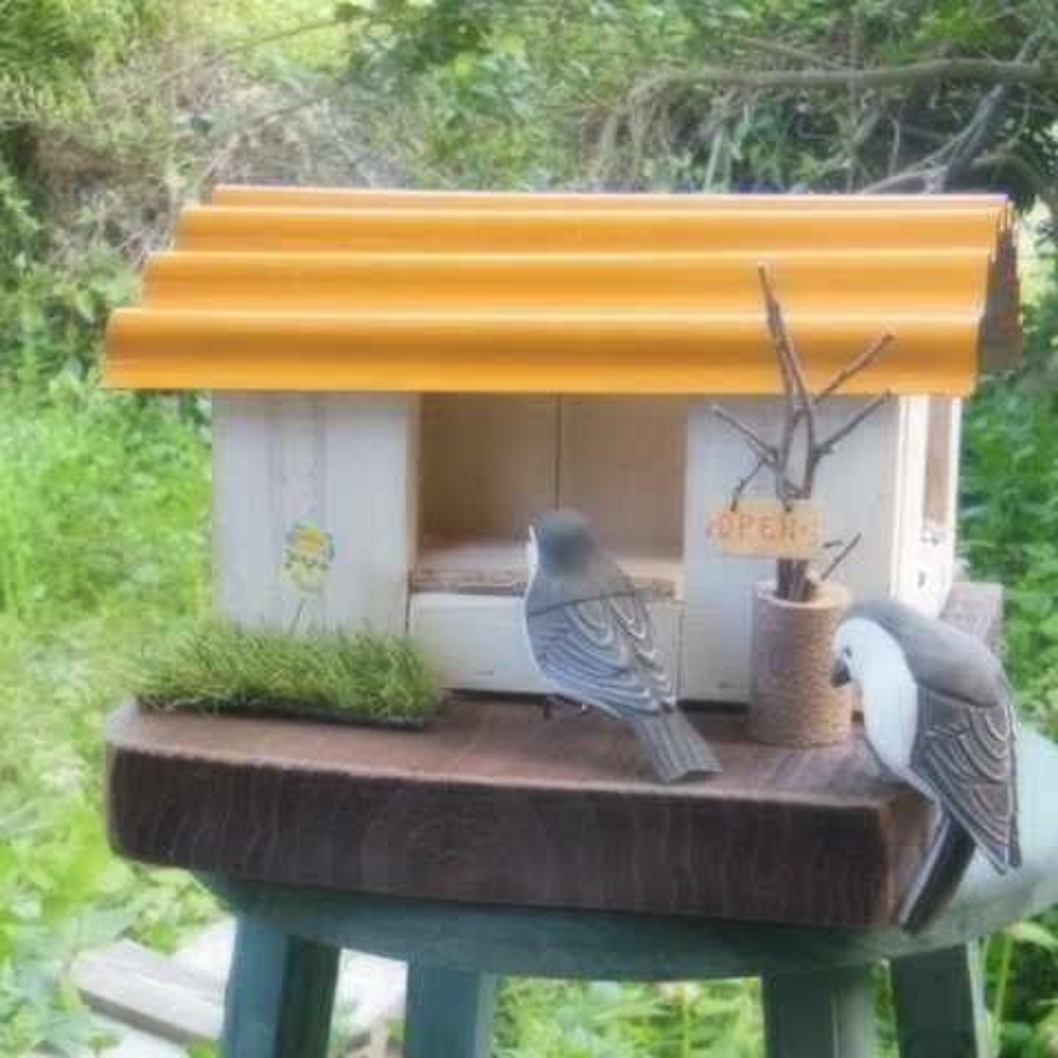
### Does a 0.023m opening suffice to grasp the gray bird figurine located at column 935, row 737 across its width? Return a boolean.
False

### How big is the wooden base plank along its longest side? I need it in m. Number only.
0.33

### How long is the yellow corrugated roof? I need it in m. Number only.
0.39

